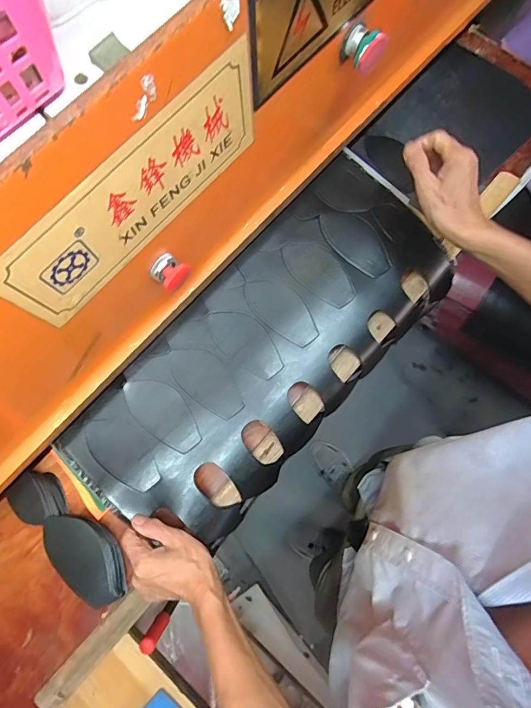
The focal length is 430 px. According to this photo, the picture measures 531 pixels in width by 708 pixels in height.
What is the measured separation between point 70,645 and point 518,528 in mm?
559

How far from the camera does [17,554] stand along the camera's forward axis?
57.6 cm

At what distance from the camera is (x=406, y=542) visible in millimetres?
391

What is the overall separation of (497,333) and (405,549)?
0.917 meters

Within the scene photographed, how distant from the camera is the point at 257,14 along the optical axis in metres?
0.323

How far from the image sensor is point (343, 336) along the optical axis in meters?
0.592

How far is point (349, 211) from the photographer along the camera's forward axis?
2.047ft

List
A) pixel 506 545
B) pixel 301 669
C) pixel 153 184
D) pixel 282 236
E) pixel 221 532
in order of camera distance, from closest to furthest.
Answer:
pixel 506 545 < pixel 153 184 < pixel 221 532 < pixel 282 236 < pixel 301 669

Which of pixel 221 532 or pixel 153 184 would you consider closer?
pixel 153 184

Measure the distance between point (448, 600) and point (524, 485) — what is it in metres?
0.108

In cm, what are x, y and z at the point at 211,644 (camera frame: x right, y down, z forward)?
(-5.8, 30.9, 45.5)

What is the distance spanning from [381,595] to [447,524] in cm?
11.2

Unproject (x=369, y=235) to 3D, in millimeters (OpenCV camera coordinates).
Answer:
(152, -173, 621)

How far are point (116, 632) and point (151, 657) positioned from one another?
26.6 centimetres

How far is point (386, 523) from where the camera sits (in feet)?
1.502

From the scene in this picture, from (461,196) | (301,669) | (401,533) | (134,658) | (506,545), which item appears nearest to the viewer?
(506,545)

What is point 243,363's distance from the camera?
577 millimetres

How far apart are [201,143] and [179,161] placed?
1.03 inches

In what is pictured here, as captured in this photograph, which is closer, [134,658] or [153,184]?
[153,184]

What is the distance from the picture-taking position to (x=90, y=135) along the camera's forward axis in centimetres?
27.7

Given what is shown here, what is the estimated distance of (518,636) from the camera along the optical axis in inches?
9.44

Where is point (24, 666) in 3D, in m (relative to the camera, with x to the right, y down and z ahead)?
(-0.314, 0.407, 0.557)

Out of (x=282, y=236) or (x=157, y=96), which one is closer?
(x=157, y=96)
